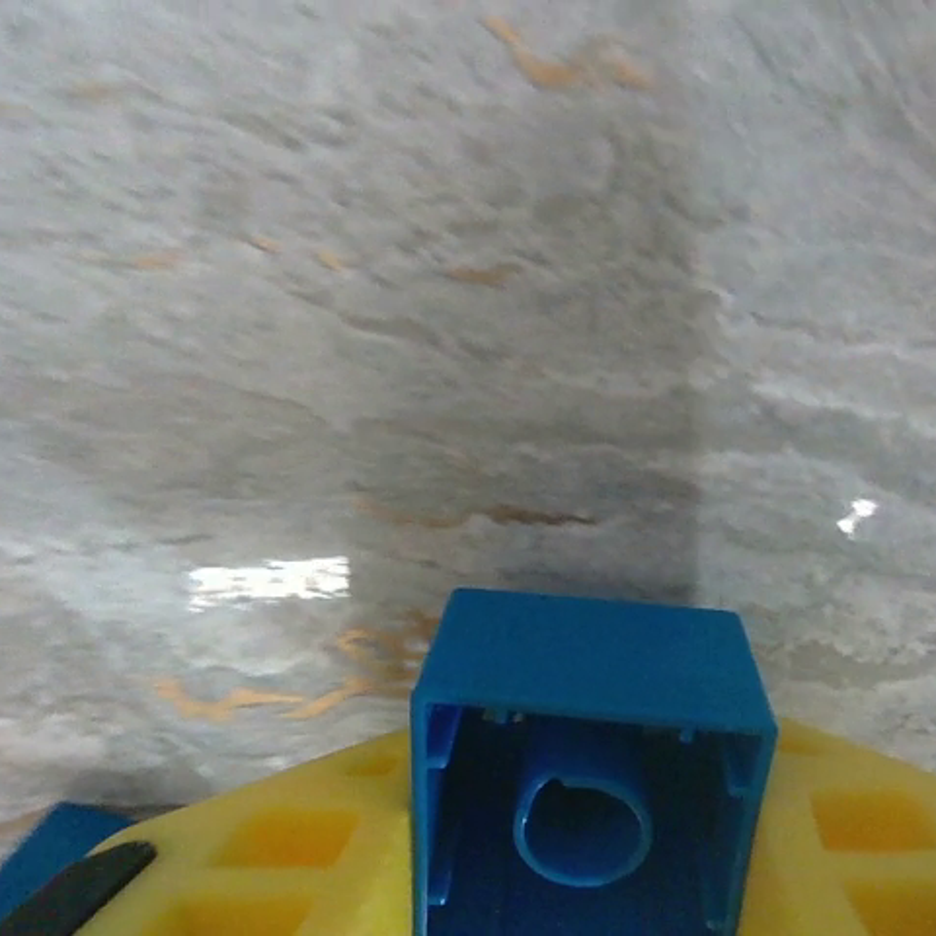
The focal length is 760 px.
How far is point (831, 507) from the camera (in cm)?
8.6
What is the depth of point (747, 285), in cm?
7.9
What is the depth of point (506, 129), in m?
0.075
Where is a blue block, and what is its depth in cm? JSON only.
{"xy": [595, 736], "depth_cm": 7.9}
